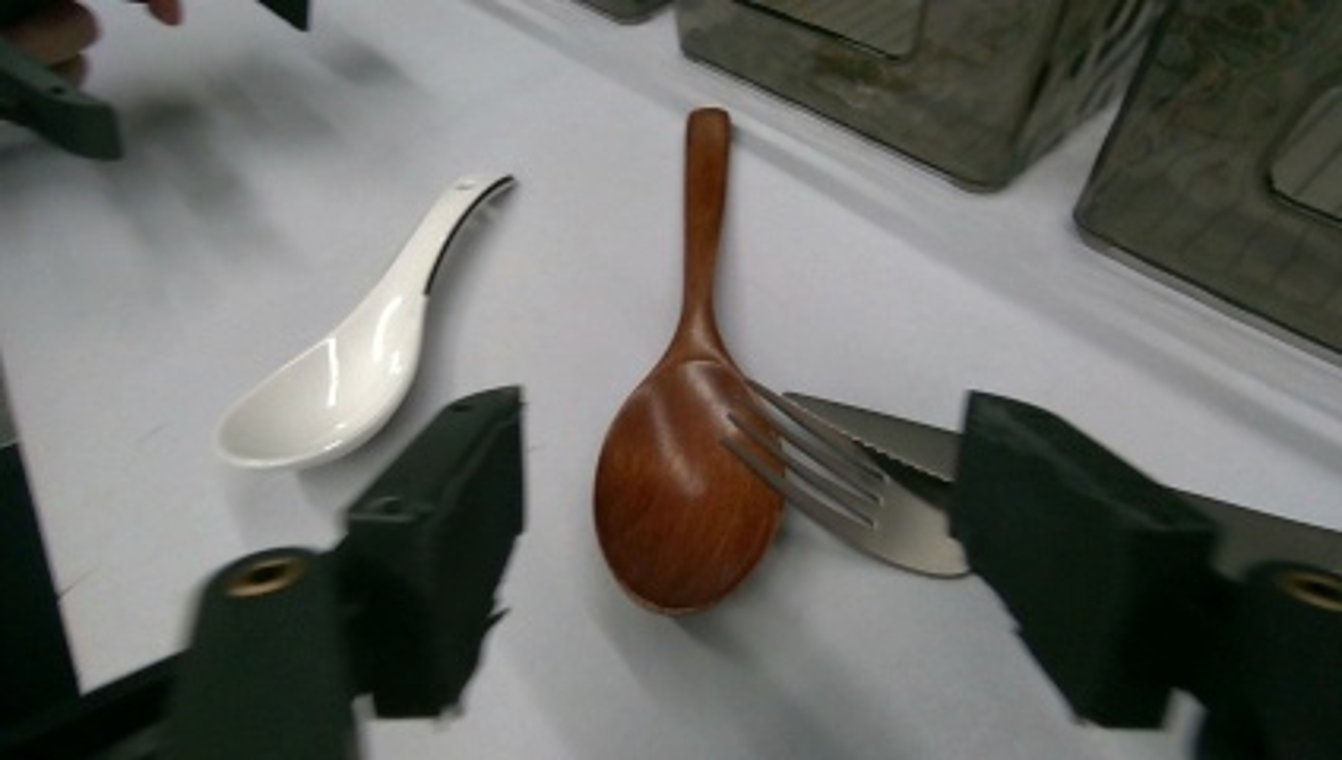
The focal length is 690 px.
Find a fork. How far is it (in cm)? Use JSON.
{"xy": [837, 486], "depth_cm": 15.4}
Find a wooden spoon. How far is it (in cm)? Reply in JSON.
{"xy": [688, 511], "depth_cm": 14.4}
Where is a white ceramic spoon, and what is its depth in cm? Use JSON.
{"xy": [318, 406], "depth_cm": 18.0}
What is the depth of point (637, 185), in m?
0.236
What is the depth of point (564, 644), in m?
0.145
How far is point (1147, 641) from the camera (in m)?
0.066
